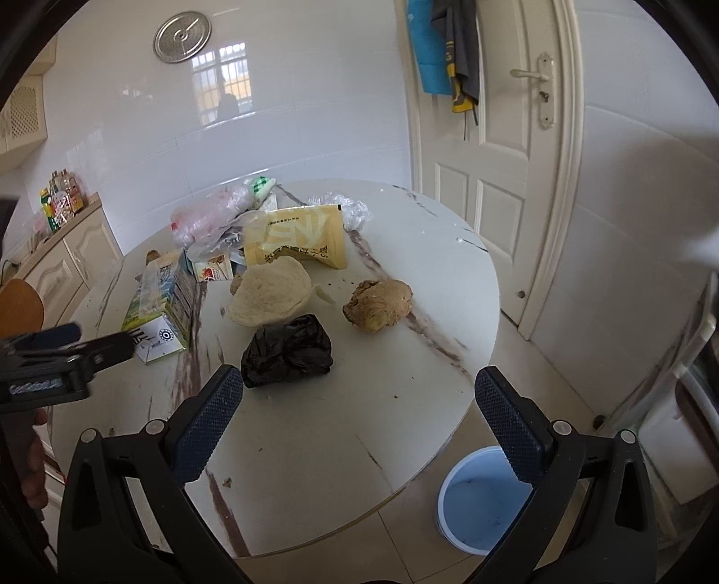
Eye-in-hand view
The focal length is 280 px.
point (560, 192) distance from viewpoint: 62.2 centimetres.
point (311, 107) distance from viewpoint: 110.3 centimetres.
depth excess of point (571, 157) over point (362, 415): 40.0 centimetres.
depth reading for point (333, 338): 17.9 centimetres.
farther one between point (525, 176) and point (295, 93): Point (295, 93).
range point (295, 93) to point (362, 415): 137.2 centimetres.
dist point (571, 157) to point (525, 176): 21.6 centimetres.
